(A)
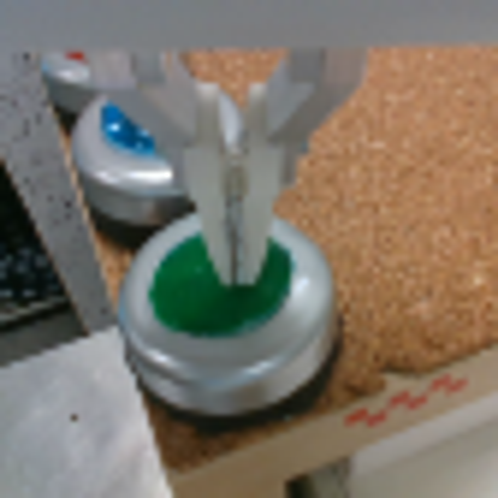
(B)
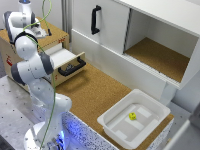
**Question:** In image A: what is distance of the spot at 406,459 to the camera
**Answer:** 10.8 inches.

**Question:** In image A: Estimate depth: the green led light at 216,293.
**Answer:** 7.0 inches.

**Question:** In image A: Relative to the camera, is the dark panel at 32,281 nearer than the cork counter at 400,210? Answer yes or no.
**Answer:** No.

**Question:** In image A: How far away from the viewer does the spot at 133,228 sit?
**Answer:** 9.0 inches.

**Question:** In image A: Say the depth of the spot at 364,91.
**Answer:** 11.3 inches.

